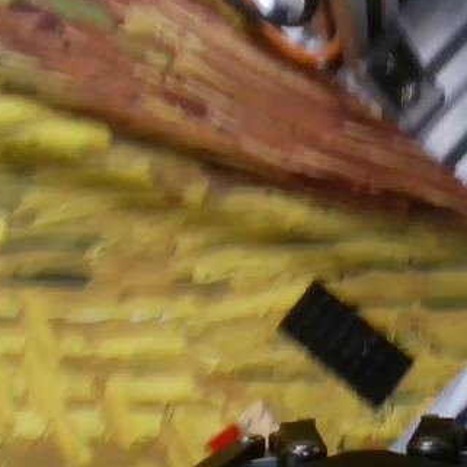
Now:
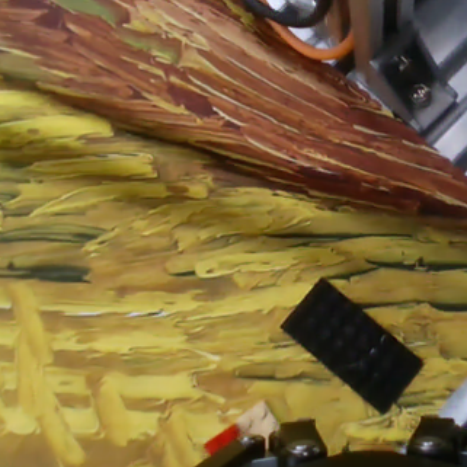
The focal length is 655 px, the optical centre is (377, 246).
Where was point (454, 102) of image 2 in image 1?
[442, 98]
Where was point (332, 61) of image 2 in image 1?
[321, 61]
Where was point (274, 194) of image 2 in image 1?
[267, 199]
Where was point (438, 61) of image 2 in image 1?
[425, 57]
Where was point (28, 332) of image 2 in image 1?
[34, 339]
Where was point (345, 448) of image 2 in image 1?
[341, 447]
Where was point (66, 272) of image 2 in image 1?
[69, 280]
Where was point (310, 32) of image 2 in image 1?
[300, 31]
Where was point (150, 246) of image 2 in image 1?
[149, 253]
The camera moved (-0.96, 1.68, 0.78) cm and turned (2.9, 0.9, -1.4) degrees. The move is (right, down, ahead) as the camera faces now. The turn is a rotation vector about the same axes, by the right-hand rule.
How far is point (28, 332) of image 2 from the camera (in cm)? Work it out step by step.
In image 1: (34, 339)
Lens distortion: small
With the camera's turn undone = (34, 339) rotated by (-2.9, -0.9, 1.4) degrees = (15, 365)
Parallax in y = 365 − 332 = 33 px
Pixels from centre = 365 − 246 = 119 px
Depth = (focal length × move down − pixels from centre × move ahead) / parallax = (655 × 1.68 − 119 × 0.78) / 33 = (1100.4 − 92.82) / 33 = 1007.58 / 33 = 30.5 cm
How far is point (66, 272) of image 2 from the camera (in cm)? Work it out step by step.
In image 1: (69, 280)
Lens distortion: small
With the camera's turn undone = (69, 280) rotated by (-2.9, -0.9, 1.4) degrees = (54, 306)
Parallax in y = 306 − 272 = 34 px
Pixels from centre = 306 − 246 = 60 px
Depth = (focal length × move down − pixels from centre × move ahead) / parallax = (655 × 1.68 − 60 × 0.78) / 34 = (1100.4 − 46.8) / 34 = 1053.6 / 34 = 31.0 cm
